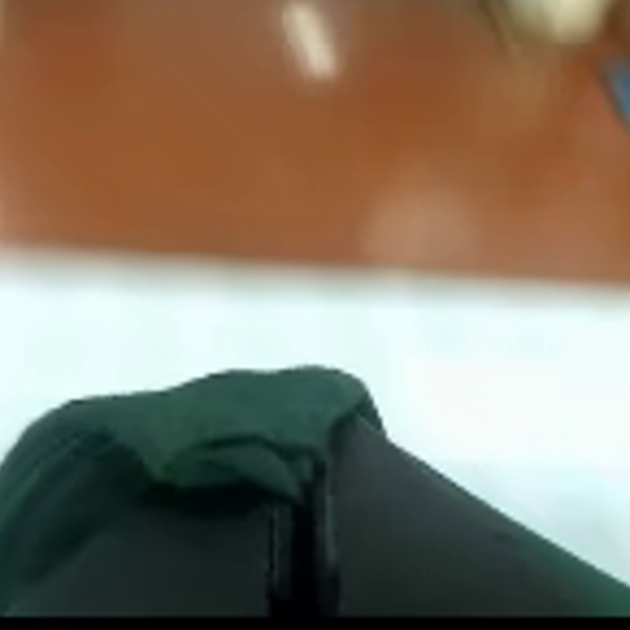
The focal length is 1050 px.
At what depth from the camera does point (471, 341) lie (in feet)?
2.779

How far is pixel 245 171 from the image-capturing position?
95.3 centimetres

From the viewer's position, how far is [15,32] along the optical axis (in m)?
1.048

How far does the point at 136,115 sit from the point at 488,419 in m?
0.447

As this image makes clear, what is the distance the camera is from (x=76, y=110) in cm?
97.4

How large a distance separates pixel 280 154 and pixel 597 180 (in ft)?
1.044

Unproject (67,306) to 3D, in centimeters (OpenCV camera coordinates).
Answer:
(-19.0, -0.7, 80.4)

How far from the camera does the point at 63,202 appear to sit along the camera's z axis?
0.885m

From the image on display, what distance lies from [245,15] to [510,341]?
51.4 centimetres

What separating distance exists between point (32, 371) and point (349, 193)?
34.4 cm

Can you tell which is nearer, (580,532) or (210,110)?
(580,532)

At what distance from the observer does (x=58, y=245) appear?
84.8 centimetres

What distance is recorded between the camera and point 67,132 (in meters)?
0.949

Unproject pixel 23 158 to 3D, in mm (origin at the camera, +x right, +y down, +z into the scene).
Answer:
(-256, -138, 915)

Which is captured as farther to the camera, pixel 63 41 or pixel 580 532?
pixel 63 41

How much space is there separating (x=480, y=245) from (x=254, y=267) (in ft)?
0.688

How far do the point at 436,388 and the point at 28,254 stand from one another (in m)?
0.341

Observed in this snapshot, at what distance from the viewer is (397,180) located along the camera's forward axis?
97.9 centimetres

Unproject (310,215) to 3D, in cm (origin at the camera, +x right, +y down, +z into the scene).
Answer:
(-0.4, -8.9, 92.6)

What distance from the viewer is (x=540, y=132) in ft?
3.522
